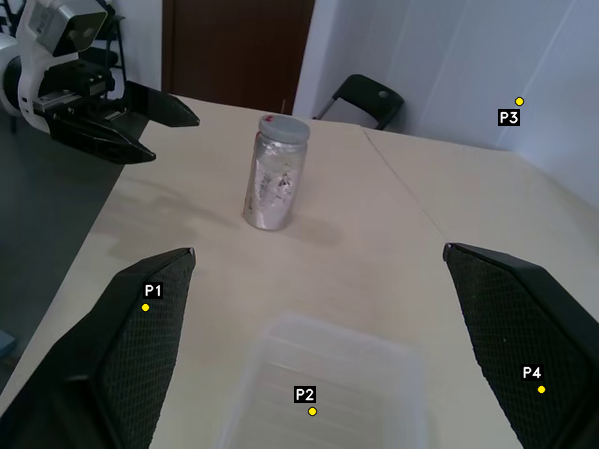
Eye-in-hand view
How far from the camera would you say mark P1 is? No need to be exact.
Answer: ~0.07m
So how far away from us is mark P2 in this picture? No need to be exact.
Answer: ~0.23m
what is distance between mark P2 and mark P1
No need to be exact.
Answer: ~0.19m
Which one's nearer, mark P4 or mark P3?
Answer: Mark P4
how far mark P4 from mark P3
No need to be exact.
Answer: ~0.96m
